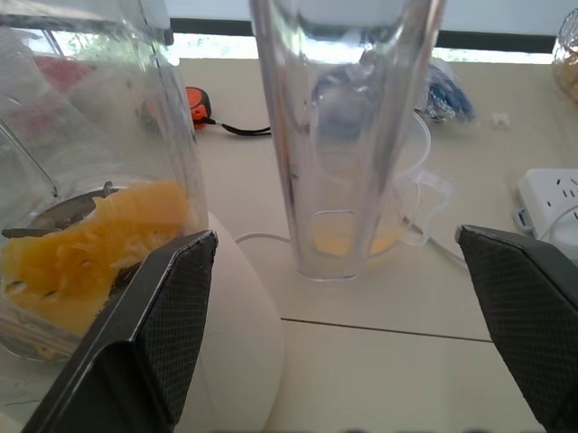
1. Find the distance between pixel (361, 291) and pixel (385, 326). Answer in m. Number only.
0.032
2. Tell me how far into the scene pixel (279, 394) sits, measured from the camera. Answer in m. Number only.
0.245
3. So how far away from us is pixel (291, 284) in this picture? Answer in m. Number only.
0.293
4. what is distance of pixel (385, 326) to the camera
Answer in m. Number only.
0.272
